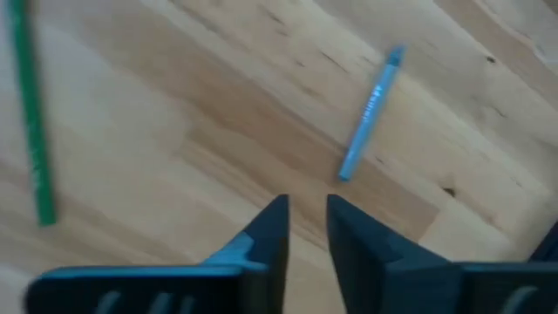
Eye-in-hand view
(1) From the wrist camera view, how far is the blue crayon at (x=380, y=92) from the fingertips, in meters? Answer in a sentence.
Solution: I estimate 0.101 meters.
(2) From the wrist camera view, how far is the green pencil from the fingertips, in meters? Answer in a sentence.
Solution: I estimate 0.172 meters.
